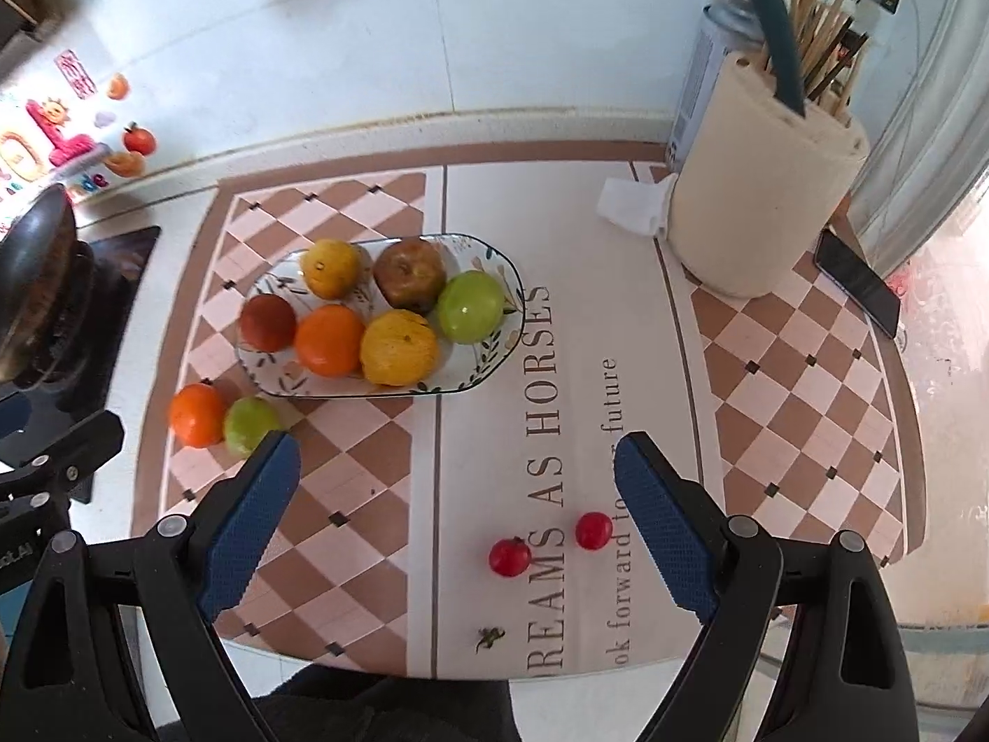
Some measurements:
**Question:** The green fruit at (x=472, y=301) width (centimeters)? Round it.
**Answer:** 5 cm, roughly.

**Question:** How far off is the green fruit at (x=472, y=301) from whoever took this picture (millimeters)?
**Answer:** The green fruit at (x=472, y=301) sits about 338 mm away.

